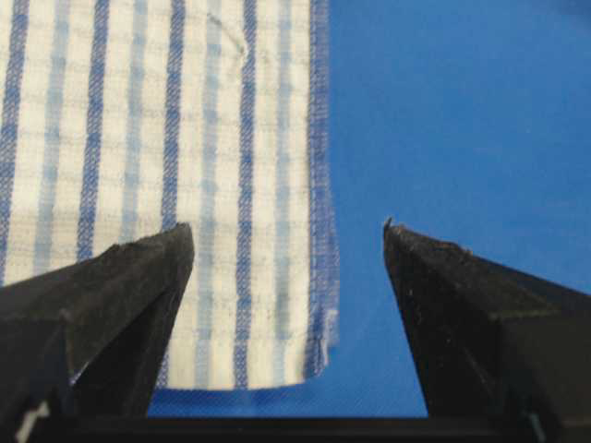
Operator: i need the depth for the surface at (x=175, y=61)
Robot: 20.6 cm
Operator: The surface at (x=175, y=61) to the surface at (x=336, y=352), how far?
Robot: 11.5 cm
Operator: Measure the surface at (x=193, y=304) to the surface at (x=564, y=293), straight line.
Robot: 11.6 cm
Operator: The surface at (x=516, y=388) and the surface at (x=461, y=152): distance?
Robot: 15.5 cm
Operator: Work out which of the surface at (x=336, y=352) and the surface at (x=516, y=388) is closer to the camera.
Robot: the surface at (x=516, y=388)
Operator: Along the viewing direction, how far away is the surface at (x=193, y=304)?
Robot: 18.7 cm
